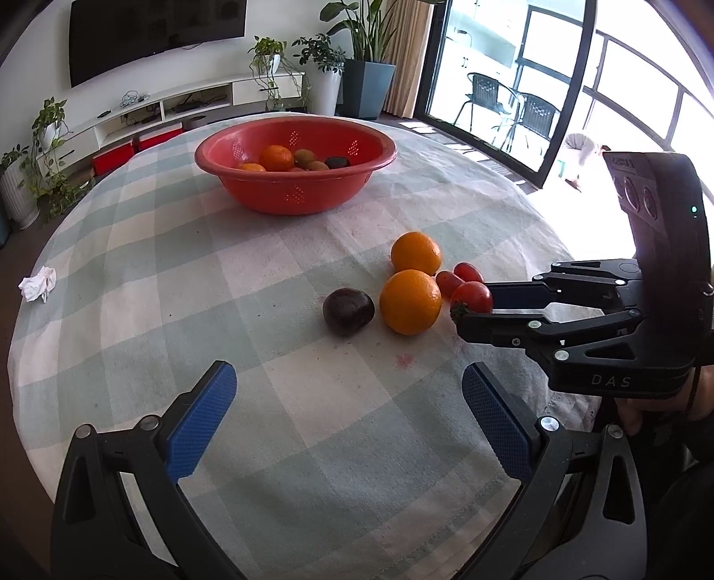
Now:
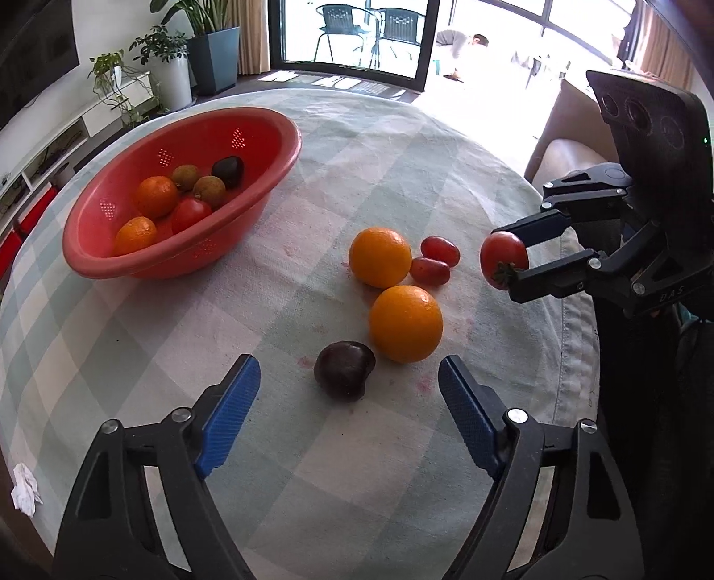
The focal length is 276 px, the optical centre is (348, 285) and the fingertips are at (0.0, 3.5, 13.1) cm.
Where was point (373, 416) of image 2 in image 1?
[348, 359]
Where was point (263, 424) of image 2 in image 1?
[265, 322]
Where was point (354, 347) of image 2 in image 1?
[364, 296]
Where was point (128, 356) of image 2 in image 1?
[199, 243]
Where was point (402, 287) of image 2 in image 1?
[417, 272]
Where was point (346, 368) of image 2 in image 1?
[350, 305]
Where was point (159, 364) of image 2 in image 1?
[219, 256]
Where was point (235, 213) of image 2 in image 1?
[324, 175]
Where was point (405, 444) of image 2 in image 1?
[361, 395]
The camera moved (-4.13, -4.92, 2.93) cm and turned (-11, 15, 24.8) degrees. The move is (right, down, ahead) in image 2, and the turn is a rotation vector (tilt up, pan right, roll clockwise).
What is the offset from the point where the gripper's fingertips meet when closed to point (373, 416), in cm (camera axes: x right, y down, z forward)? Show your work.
Same point in image 1: (348, 359)
Lens distortion: too large to triangulate
Depth by eye ≈ 13.0 cm
Right of the camera ≈ 1.3 cm
Down from the camera ≈ 6.7 cm
Offset = (right, down, depth) - fingertips = (1.3, 6.7, 13.0) - (0.0, 3.5, 13.1) = (1.3, 3.2, -0.1) cm
Would the fingertips close on that exact spot? no
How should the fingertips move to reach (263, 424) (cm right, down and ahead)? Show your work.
Same point in image 1: (265, 322)
Lens distortion: too large to triangulate
Depth by eye ≈ 12.3 cm
Right of the camera ≈ -4.3 cm
Down from the camera ≈ 7.1 cm
Offset = (right, down, depth) - fingertips = (-4.3, 7.1, 12.3) - (0.0, 3.5, 13.1) = (-4.3, 3.6, -0.8) cm
Would the fingertips close on that exact spot? no
